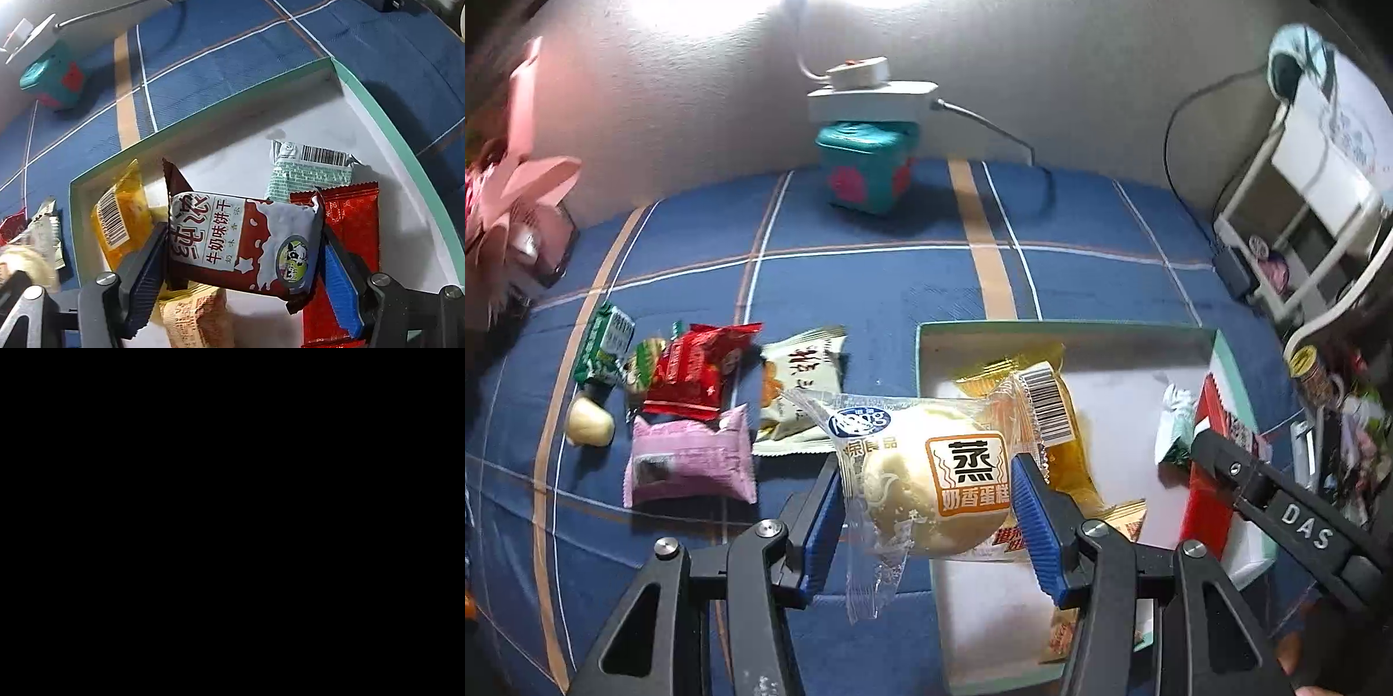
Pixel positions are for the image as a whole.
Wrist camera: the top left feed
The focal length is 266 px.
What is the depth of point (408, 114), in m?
0.212
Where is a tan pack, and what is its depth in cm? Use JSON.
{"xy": [201, 340], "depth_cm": 13.8}
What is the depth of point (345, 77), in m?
0.218
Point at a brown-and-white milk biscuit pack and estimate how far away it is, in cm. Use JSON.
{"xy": [244, 243], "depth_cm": 10.1}
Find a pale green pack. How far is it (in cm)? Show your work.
Location: (311, 170)
Opposite edges: (272, 169), (351, 180)
Size in the image = sqrt((351 - 272)^2 + (180 - 169)^2) = 80 px
Real size ≈ 5.8 cm
Depth = focal length * real size / size in the image = 266 * 5.8 / 80 = 19.3 cm
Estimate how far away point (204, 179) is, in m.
0.233
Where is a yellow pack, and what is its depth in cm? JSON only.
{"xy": [121, 224], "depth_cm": 17.8}
